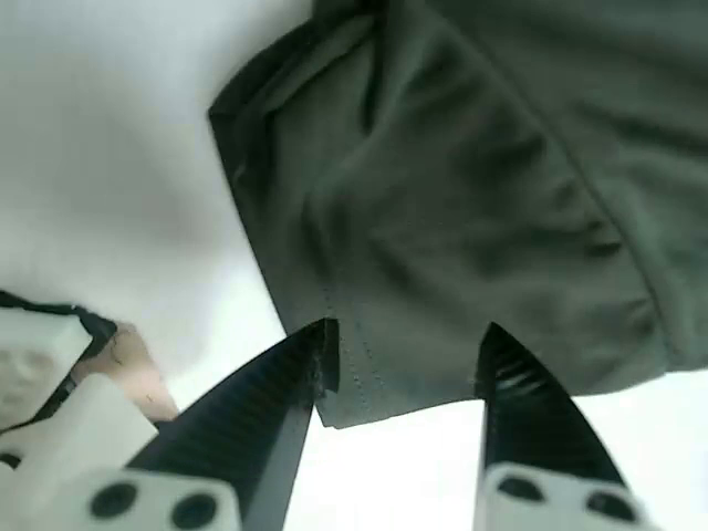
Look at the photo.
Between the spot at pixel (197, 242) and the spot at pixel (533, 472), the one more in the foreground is the spot at pixel (533, 472).
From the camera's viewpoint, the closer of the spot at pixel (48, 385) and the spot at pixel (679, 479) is the spot at pixel (48, 385).
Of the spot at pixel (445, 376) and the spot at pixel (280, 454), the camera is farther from the spot at pixel (445, 376).
